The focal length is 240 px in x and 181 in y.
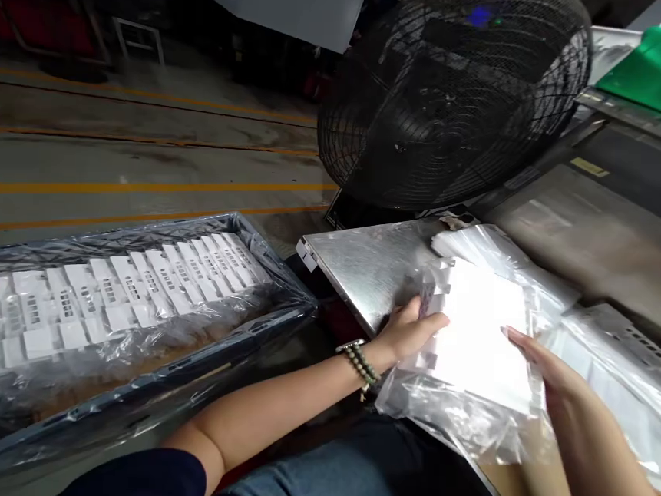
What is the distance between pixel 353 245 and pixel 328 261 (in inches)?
3.31

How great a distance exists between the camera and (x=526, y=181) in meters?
0.56

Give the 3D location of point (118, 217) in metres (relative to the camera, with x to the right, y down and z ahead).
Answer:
(-1.006, -0.188, 1.203)

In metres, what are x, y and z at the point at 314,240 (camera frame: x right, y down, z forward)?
(-0.030, -0.019, 0.483)

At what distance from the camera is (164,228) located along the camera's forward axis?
0.57 metres

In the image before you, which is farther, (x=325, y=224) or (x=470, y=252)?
(x=325, y=224)

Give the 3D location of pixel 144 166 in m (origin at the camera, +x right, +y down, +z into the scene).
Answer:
(-1.165, -0.680, 1.588)

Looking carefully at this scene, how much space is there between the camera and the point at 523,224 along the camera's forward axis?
59.7 cm

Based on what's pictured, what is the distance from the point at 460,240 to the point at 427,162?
0.874 ft

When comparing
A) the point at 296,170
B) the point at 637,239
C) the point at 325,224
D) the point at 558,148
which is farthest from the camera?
the point at 296,170

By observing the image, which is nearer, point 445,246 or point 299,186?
point 445,246

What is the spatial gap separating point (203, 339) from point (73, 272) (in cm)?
32.5

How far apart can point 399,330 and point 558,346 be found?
384 mm

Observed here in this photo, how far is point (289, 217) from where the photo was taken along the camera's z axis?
1759 mm

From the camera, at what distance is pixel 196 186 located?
4.721ft

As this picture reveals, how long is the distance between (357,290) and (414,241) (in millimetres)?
257

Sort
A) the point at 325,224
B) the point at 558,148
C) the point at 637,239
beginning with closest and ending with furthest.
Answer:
the point at 558,148 < the point at 637,239 < the point at 325,224

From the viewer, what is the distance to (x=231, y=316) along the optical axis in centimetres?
58.3

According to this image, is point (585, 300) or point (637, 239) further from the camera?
point (637, 239)

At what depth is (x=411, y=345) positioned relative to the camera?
265 millimetres

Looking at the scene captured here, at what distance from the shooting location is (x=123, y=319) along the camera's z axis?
0.48 m

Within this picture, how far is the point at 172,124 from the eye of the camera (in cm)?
190.2

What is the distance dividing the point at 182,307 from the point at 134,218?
40.61 inches
